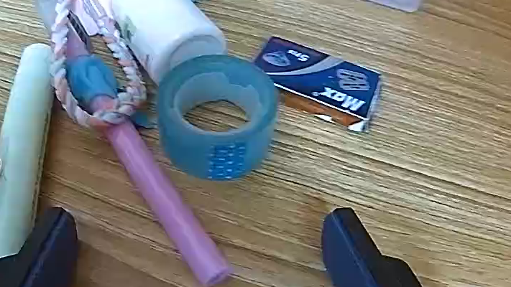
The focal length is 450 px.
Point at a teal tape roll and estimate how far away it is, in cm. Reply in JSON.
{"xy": [214, 156], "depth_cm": 13.0}
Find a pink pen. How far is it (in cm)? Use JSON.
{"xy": [198, 250], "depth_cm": 11.3}
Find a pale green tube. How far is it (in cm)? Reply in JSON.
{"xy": [11, 204], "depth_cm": 11.7}
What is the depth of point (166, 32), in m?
0.15
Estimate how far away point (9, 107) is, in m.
0.14
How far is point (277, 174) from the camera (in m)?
0.14
